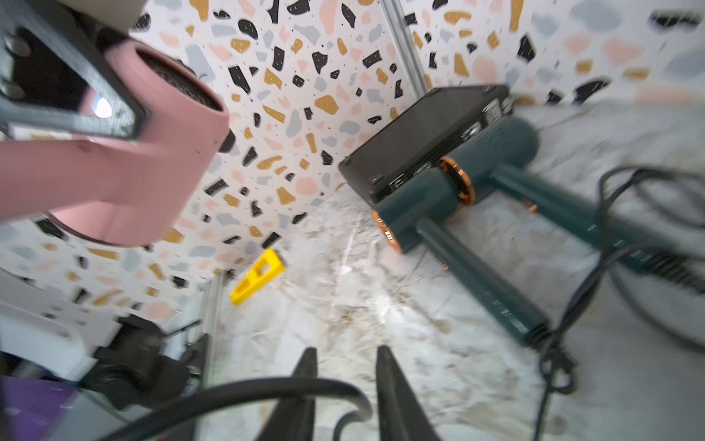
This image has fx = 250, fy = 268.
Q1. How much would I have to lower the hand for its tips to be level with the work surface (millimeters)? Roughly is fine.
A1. 176 millimeters

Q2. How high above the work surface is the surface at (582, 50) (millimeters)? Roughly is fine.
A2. 58 millimeters

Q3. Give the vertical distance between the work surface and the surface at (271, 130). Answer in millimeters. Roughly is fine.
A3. 186 millimeters

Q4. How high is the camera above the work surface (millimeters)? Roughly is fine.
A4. 260 millimeters

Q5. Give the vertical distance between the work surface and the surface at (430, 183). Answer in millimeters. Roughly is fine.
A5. 63 millimeters

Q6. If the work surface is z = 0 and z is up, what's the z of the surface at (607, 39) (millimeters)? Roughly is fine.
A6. 66 millimeters

